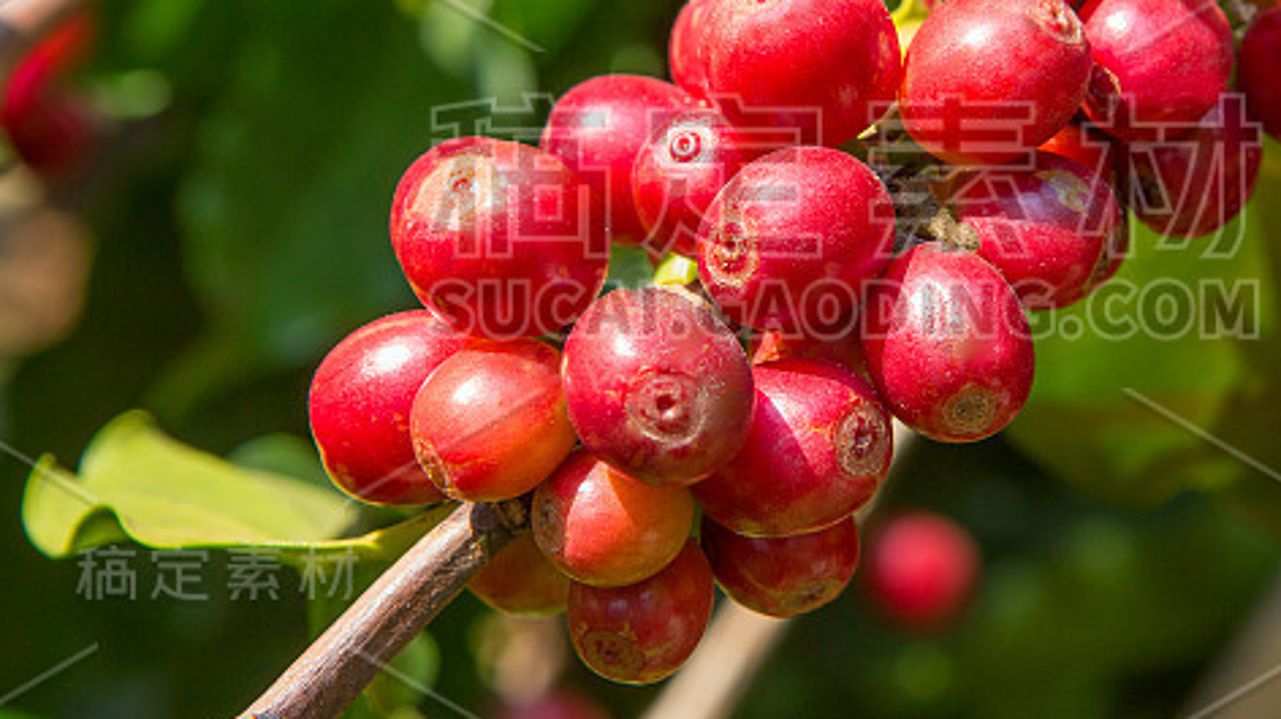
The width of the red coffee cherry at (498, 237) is 1.3 centimeters.
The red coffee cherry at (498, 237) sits 17.4 centimeters from the camera.
